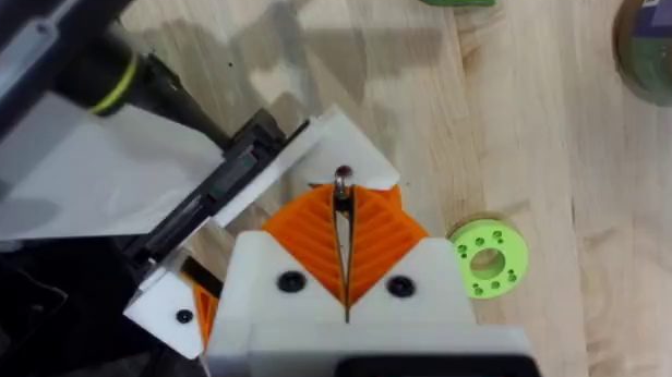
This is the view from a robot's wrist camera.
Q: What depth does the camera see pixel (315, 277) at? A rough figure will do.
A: 6 inches
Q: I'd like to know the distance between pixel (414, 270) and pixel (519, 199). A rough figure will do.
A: 13 inches
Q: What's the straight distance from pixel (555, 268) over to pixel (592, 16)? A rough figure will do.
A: 10 inches
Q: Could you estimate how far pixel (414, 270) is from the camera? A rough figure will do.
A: 6 inches
